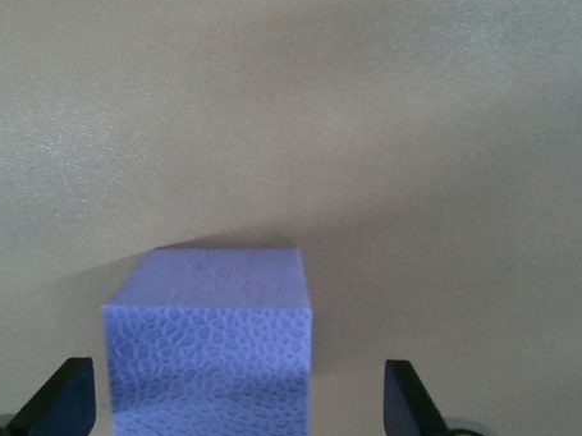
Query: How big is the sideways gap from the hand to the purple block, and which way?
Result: 0.8 cm left
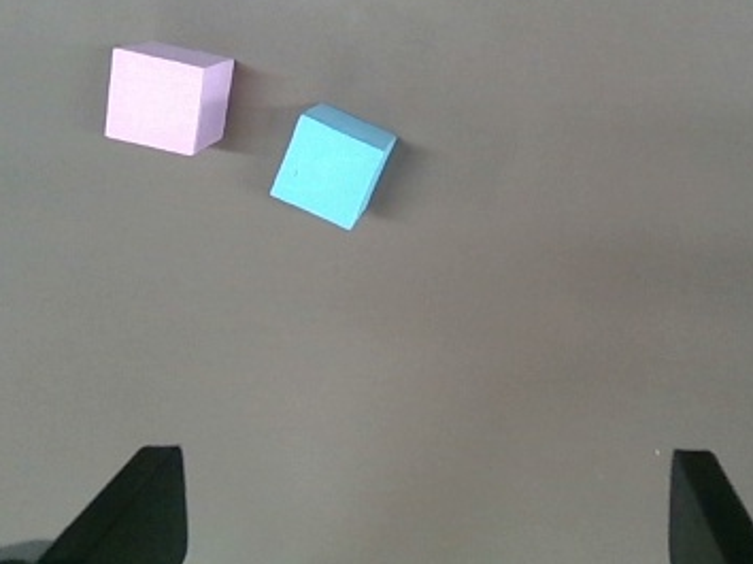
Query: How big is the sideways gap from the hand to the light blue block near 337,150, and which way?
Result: 8.3 cm left
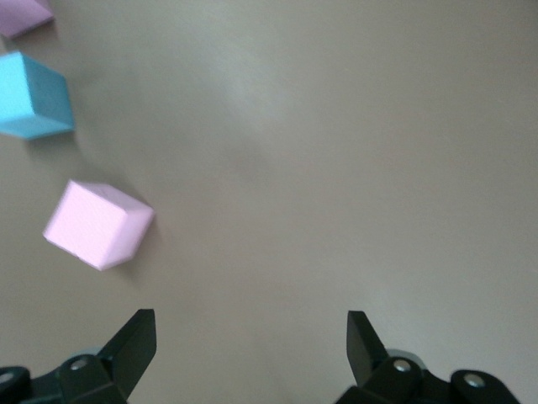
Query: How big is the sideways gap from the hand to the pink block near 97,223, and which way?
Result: 15.1 cm left
